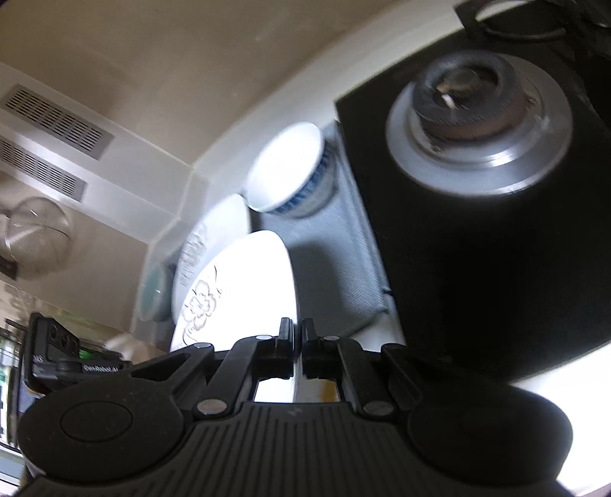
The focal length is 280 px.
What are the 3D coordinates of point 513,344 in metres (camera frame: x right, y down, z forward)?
(0.137, 0.057, 0.133)

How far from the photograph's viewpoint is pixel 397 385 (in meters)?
0.070

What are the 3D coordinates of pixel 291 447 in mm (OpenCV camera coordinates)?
(-1, 36, 43)

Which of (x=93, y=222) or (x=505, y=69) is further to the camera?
(x=93, y=222)

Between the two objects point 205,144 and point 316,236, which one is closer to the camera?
point 316,236

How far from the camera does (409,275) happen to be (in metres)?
0.207

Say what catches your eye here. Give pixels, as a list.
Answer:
- vented panel [54,114]
- hanging wire strainer [37,233]

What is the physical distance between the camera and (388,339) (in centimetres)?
19.6

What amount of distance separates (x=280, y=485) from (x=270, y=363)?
61 millimetres

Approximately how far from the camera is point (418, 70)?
277 millimetres

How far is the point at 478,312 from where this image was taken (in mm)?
158

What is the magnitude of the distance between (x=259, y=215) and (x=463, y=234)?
0.906 ft

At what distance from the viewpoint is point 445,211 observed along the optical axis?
20.3cm

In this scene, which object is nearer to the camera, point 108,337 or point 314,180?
point 314,180

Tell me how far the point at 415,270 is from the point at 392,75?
28.1 cm

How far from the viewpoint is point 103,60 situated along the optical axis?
0.336 m

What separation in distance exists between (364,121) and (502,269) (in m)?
0.248

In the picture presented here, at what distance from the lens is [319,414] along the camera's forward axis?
2.11 inches
